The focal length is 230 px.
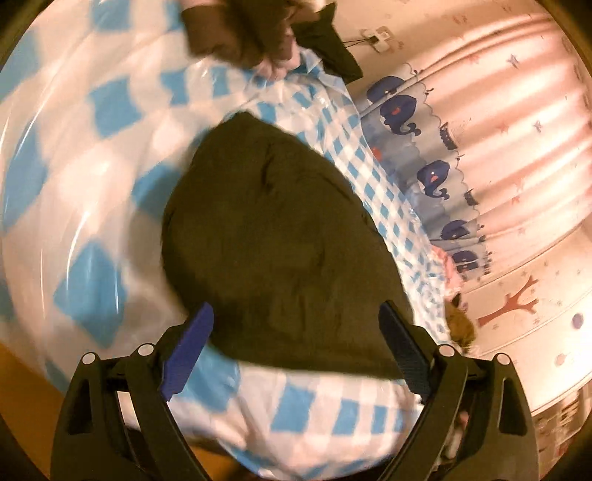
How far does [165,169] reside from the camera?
171mm

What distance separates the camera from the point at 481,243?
127.4cm

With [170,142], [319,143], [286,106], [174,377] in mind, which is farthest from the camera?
[319,143]

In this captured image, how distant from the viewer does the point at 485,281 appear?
1.498 m

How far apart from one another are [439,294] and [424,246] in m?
0.372

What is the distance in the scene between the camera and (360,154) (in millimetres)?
849

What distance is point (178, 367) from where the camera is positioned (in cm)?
7.0

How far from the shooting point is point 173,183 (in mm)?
179

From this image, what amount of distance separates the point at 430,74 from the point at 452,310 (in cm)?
152.5

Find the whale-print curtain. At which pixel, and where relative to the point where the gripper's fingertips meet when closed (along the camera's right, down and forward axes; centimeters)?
(429, 148), offset (72.7, -55.4, 86.9)

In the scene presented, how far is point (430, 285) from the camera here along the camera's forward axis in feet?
3.644

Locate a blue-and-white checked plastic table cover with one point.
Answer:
(93,110)

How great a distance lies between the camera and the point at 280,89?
48.4 centimetres

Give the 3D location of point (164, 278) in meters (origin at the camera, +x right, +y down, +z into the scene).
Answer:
(-0.095, 0.024, 0.150)

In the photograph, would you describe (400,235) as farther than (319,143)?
Yes

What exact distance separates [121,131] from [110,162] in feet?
0.102

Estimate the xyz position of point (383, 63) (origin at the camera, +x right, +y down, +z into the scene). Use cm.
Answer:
(45.8, -92.2, 83.2)

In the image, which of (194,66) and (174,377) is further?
(194,66)

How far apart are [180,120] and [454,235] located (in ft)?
5.377
